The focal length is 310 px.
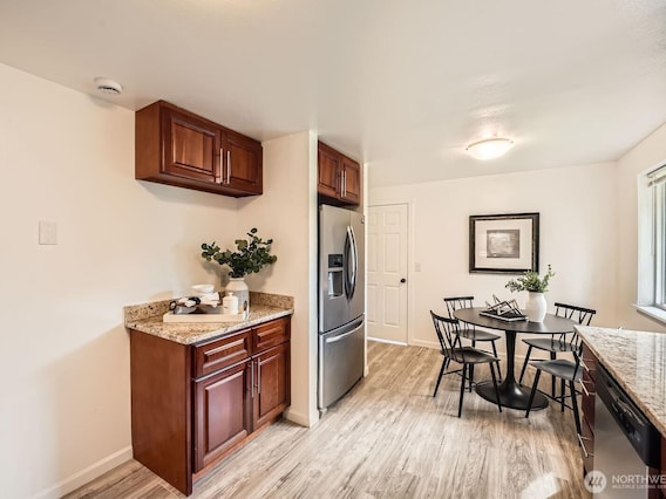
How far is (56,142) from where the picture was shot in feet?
5.44

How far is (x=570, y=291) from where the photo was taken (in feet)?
11.9

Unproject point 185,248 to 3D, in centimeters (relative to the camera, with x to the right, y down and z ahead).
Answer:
(-114, 0, 234)

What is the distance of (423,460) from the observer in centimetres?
205

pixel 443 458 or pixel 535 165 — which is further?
pixel 535 165

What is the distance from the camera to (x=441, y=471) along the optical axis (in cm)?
195

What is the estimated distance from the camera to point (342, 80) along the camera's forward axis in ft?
5.53

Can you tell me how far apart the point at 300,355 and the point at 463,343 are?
101 inches

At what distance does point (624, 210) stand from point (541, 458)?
2.59 m

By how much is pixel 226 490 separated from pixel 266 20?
236 centimetres

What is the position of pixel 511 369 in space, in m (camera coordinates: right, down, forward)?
(1.59, 1.07, 2.86)

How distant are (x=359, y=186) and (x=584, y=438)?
8.37 feet

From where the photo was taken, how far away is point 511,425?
246 centimetres

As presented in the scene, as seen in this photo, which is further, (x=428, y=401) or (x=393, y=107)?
(x=428, y=401)

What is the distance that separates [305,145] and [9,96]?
1690mm

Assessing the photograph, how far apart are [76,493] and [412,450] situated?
2.03 meters

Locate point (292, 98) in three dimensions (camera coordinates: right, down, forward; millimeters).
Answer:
(-251, -916, 1876)

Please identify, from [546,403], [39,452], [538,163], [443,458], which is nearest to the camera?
[39,452]

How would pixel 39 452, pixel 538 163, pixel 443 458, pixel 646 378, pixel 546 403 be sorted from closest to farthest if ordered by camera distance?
pixel 646 378, pixel 39 452, pixel 443 458, pixel 546 403, pixel 538 163

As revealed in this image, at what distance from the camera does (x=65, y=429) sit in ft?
5.47

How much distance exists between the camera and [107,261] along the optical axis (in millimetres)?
1862

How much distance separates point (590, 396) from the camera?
1717 mm

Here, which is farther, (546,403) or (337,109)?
(546,403)
